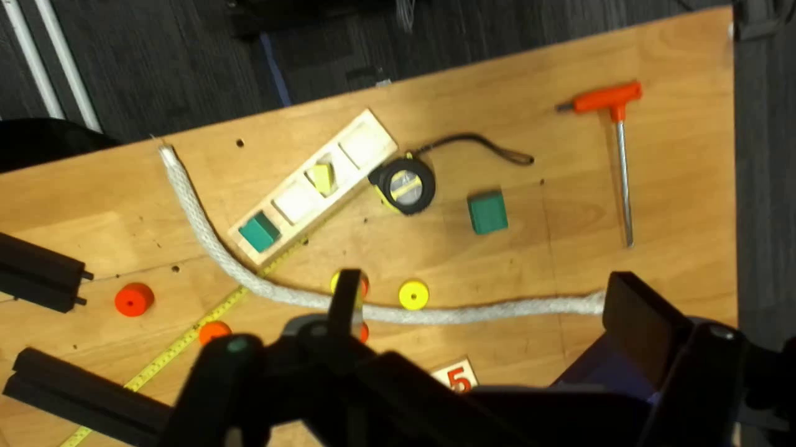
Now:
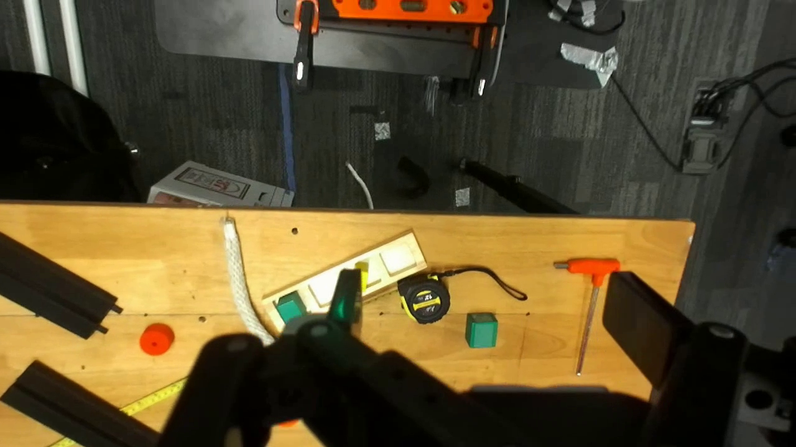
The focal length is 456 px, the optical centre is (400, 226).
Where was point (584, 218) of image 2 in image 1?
[576, 39]
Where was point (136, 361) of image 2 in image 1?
[124, 329]
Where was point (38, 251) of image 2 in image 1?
out of view
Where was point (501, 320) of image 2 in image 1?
[510, 196]
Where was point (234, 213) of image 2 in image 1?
[170, 139]
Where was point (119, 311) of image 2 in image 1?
[91, 278]
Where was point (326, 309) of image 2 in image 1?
[299, 226]
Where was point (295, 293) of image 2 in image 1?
[259, 213]
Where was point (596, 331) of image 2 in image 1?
[636, 186]
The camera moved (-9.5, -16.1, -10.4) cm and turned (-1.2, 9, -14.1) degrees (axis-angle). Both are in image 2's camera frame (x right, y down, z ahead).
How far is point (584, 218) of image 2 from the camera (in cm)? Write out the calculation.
In image 1: (576, 39)
Lens distortion: small
Without the rotation = (576, 39) rotated by (1.2, -9, 14.1) degrees = (538, 76)
Shift in y = 76 − 218 = -142 px
Pixels from centre = 76 − 226 = -150 px
Depth = (focal length × move down − pixels from centre × move ahead) / shift = (456 × (-16.1) − (-150) × (-10.4)) / (-142) = (-7341.6 − 1560) / (-142) = -8901.6 / (-142) = 62.7 cm
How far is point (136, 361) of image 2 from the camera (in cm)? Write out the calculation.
In image 1: (124, 329)
Lens distortion: small
Without the rotation = (124, 329) rotated by (1.2, -9, 14.1) degrees = (-2, 243)
Shift in x = -2 − 136 = -138 px
Pixels from centre = -2 − 400 = -402 px
Depth = (focal length × move right − pixels from centre × move ahead) / shift = (456 × (-9.5) − (-402) × (-10.4)) / (-138) = (-4332 − 4180.8) / (-138) = -8512.8 / (-138) = 61.7 cm
